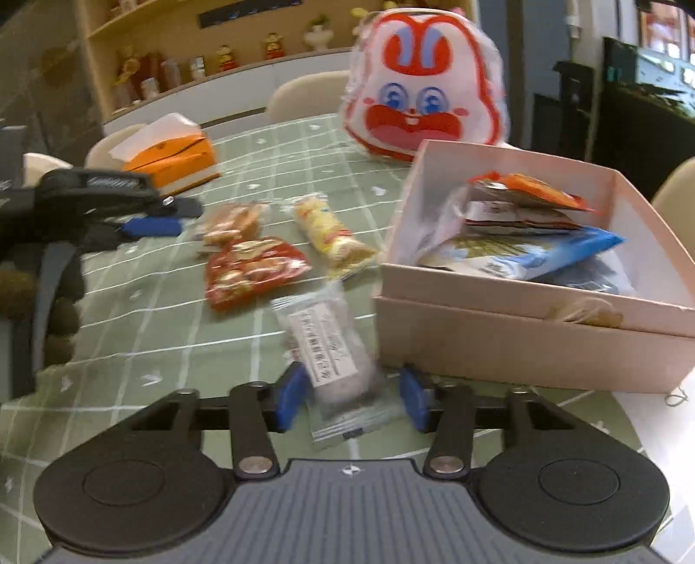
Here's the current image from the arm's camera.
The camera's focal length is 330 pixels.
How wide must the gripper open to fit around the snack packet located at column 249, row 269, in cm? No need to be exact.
A gripper closing on the snack packet located at column 249, row 269 needs an opening of about 7 centimeters.
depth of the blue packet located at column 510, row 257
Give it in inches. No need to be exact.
In camera coordinates, the blue packet located at column 510, row 257 has a depth of 6 inches.
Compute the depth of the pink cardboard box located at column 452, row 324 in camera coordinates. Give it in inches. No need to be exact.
The pink cardboard box located at column 452, row 324 appears at a camera distance of 5 inches.
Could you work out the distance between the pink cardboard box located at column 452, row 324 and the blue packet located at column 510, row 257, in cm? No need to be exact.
The actual distance between the pink cardboard box located at column 452, row 324 and the blue packet located at column 510, row 257 is close to 6 centimeters.
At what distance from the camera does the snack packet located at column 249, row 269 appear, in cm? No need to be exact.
The distance from the camera to the snack packet located at column 249, row 269 is 23 centimeters.
